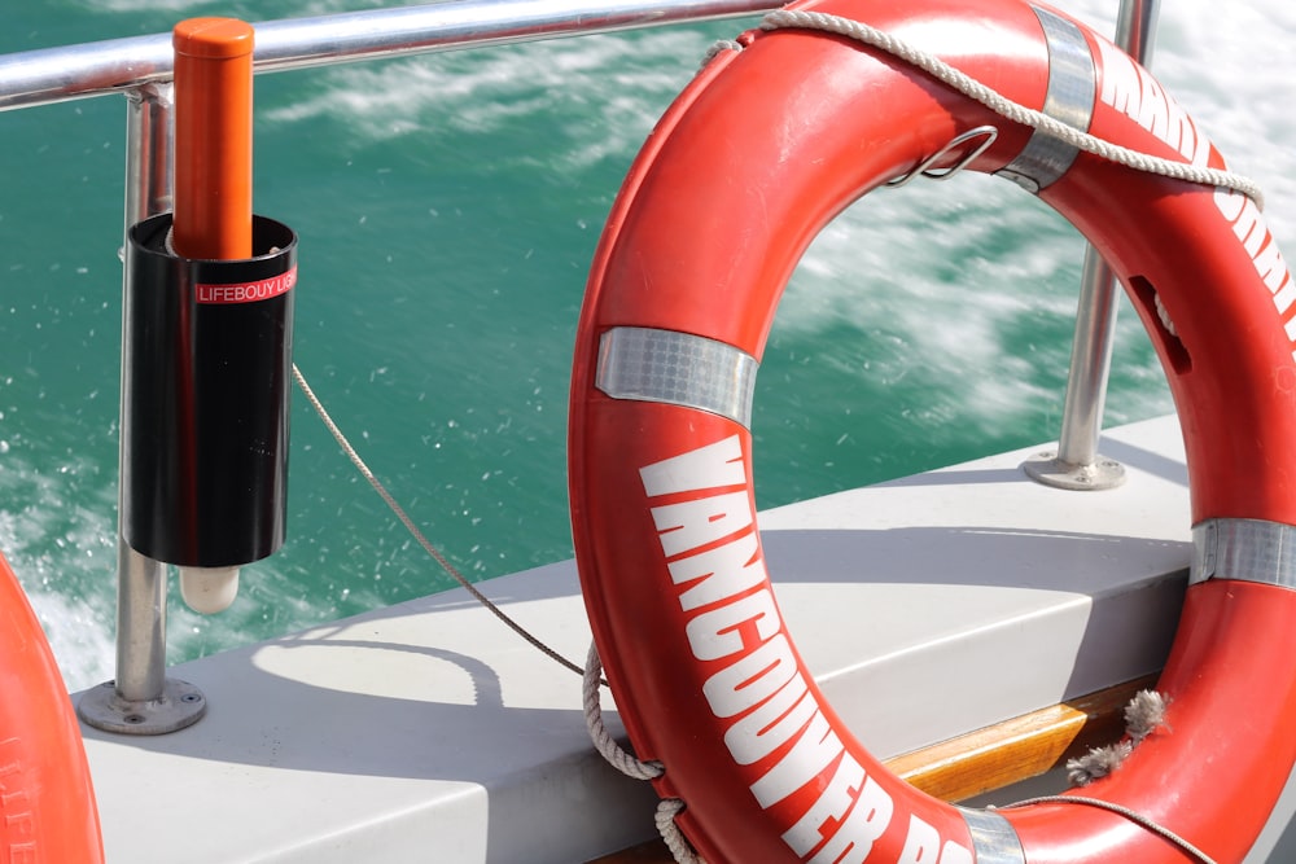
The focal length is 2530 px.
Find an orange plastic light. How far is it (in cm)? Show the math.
Position in the image: (211, 137)
Opposite edges: (211, 18), (214, 257)
Size in the image = sqrt((214 - 211)**2 + (257 - 18)**2) = 239 px
Real size ~ 15.4 cm
Depth = focal length * real size / size in the image = 2530 * 15.4 / 239 = 163.0 cm
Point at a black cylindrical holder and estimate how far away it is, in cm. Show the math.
Position in the image: (208, 398)
Opposite edges: (200, 566), (254, 216)
Size in the image = sqrt((254 - 200)**2 + (566 - 216)**2) = 354 px
Real size ~ 23.7 cm
Depth = focal length * real size / size in the image = 2530 * 23.7 / 354 = 169.4 cm
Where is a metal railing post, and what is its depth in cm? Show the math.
Position in the image: (139, 570)
Opposite edges: (139, 731), (149, 88)
Size in the image = sqrt((149 - 139)**2 + (731 - 88)**2) = 643 px
Real size ~ 46.1 cm
Depth = focal length * real size / size in the image = 2530 * 46.1 / 643 = 181.4 cm
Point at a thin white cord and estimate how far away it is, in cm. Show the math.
Position in the image: (1006, 102)
Opposite edges: (773, 13), (1262, 207)
Size in the image = sqrt((1262 - 773)**2 + (207 - 13)**2) = 526 px
Real size ~ 40.8 cm
Depth = focal length * real size / size in the image = 2530 * 40.8 / 526 = 196.2 cm
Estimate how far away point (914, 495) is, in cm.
233.9
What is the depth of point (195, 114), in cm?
162.7
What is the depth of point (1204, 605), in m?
2.123
